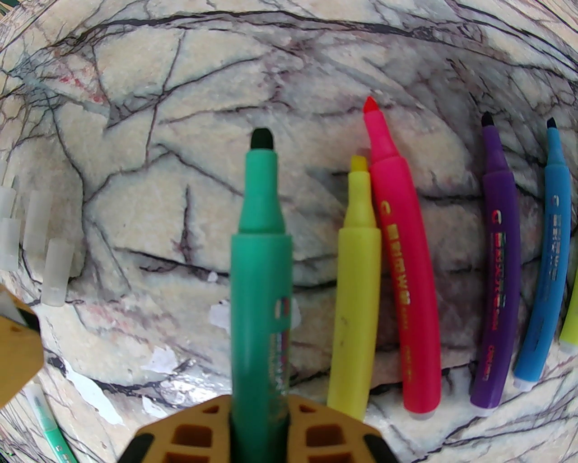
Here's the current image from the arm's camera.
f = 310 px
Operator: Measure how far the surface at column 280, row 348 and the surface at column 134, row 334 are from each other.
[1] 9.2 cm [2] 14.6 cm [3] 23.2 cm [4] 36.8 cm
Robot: 1
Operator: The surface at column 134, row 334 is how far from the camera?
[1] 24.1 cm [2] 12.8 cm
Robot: 2
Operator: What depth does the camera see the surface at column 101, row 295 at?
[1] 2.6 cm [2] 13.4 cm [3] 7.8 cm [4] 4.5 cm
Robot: 2
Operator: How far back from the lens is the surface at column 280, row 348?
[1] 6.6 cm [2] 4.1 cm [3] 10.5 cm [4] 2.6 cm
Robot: 1
